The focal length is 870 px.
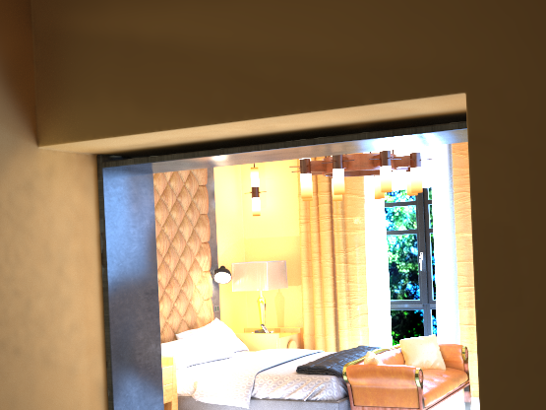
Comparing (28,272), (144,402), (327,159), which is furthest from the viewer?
(327,159)

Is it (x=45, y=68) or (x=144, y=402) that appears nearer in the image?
(x=45, y=68)

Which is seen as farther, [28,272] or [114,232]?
[114,232]

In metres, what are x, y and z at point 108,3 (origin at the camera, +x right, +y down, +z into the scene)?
(-0.91, -1.11, 4.87)

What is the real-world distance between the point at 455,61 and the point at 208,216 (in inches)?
210

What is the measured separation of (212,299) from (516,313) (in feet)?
18.0

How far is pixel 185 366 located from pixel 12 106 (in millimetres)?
3368

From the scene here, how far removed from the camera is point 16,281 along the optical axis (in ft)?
15.8

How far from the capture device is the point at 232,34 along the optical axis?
178 inches

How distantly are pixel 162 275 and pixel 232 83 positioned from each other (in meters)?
3.96

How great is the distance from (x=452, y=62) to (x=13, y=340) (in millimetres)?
2741

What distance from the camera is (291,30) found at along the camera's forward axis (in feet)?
14.4

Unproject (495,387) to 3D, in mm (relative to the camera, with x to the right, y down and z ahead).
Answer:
(992, 815, 3888)

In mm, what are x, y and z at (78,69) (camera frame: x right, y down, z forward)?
(-1103, -763, 4955)

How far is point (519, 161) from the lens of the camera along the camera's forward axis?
12.7ft

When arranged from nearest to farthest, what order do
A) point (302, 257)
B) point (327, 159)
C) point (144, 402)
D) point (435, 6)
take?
1. point (435, 6)
2. point (144, 402)
3. point (327, 159)
4. point (302, 257)

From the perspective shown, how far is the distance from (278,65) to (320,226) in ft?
16.3

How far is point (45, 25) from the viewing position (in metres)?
5.06

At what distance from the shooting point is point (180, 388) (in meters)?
7.36

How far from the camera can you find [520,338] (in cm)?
385

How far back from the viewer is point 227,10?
4539 mm

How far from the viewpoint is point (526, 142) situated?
12.7ft
